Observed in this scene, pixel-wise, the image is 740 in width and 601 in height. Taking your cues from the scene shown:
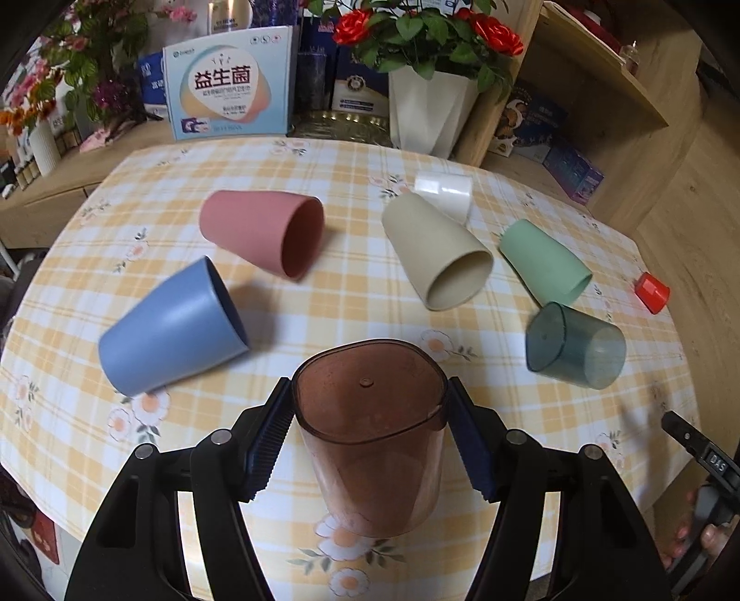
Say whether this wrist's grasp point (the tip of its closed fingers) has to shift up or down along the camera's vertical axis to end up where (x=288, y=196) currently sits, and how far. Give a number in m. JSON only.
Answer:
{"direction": "up", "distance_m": 0.121}

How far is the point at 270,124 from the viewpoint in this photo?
45.7 centimetres

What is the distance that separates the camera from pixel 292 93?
1.421 ft

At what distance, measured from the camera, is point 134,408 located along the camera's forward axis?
6.08 inches

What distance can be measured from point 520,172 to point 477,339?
558mm

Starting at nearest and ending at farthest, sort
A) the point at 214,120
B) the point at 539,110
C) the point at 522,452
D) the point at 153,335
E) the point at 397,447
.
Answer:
the point at 522,452, the point at 397,447, the point at 153,335, the point at 214,120, the point at 539,110

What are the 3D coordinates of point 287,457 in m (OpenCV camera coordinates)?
(-0.054, 0.101, 0.166)

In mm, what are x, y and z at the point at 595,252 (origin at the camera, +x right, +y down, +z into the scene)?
(424, -103, 401)

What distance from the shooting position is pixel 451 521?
153mm

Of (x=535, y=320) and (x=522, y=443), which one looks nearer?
(x=522, y=443)

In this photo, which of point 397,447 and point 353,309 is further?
point 353,309

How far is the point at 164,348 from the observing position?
0.141 metres

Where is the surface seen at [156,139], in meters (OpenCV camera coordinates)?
(-0.510, -0.403, 0.449)

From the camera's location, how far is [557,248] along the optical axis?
250mm

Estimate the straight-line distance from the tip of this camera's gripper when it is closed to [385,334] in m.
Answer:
0.104

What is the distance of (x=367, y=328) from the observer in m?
0.233

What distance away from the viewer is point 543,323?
0.224 metres

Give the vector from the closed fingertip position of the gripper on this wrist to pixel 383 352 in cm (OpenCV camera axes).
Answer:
(0.6, -1.6, -1.4)

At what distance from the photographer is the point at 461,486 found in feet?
0.557

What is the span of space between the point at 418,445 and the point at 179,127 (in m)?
0.692

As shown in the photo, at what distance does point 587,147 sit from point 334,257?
0.811 meters

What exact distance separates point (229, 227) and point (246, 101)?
15.87 inches

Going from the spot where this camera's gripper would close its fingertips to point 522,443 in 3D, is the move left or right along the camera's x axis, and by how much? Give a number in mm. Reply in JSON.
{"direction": "right", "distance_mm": 45}

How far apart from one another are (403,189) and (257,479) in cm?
37.0

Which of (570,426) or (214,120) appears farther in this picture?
(214,120)

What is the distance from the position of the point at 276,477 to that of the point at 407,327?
158mm

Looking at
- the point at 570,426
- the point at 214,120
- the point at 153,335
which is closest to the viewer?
the point at 153,335
